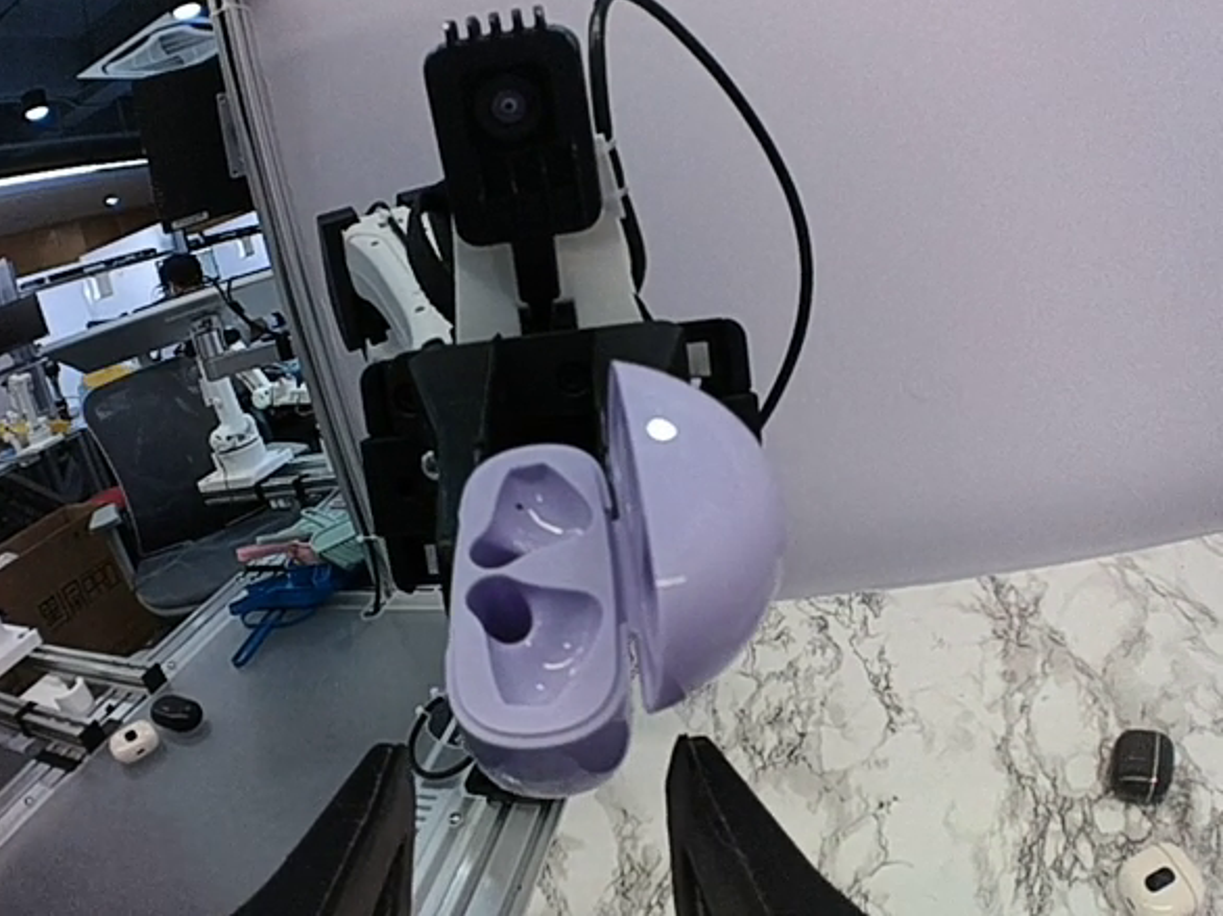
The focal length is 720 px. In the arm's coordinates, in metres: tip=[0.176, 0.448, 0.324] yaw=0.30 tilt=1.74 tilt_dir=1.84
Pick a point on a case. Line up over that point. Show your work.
Case: at (545, 614)
Where the gripper would land: (545, 775)
Gap right in the image: about 0.005 m
Gap up in the image: about -0.003 m
Image right, in the arm's axes = (cos(yaw), sin(yaw)) = (cos(0.30), sin(0.30)) = (0.955, 0.296)
Image up, in the arm's axes = (-sin(yaw), cos(yaw)) = (-0.296, 0.955)
Move = gap right * image right + gap up * image up = 0.005 * (0.955, 0.296) + (-0.003) * (-0.296, 0.955) = (0.006, -0.001) m
Target = tip + move = (0.176, 0.448) + (0.006, -0.001) = (0.182, 0.447) m
Length of the move = sqrt(0.006^2 + (-0.001)^2) = 0.006 m
Lined up already (within 0.02 m)? 0.006 < 0.02, so yes
